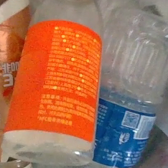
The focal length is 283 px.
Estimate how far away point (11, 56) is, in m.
0.212
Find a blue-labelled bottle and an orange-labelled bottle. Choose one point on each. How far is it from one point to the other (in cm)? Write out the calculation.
Blue-labelled bottle: at (126, 113), depth: about 21.3 cm
Orange-labelled bottle: at (56, 81), depth: about 17.2 cm
Offset in the image plane: about 5.4 cm
Depth offset = 21.3 - 17.2 = 4.1 cm
Distance = sqrt(offset in the image plane^2 + depth offset^2) = sqrt(5.4^2 + 4.1^2) = 6.8 cm
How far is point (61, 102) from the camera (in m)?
0.168
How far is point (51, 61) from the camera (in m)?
0.177
